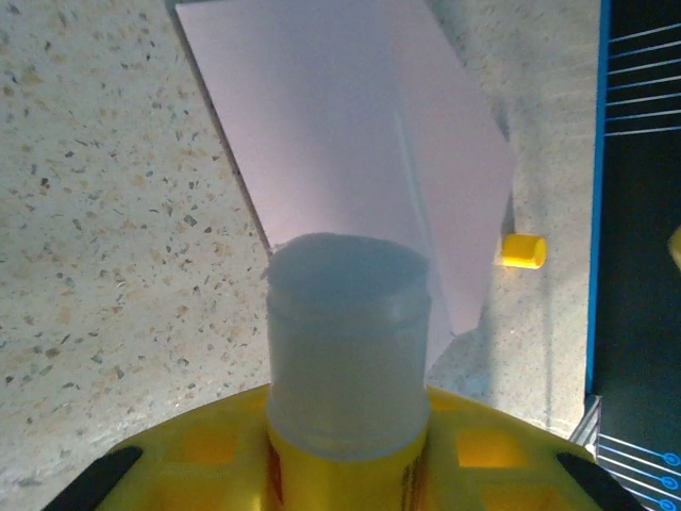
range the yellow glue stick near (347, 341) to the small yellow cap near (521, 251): 0.306 m
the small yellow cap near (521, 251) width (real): 0.034 m
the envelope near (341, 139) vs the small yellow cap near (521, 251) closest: the envelope
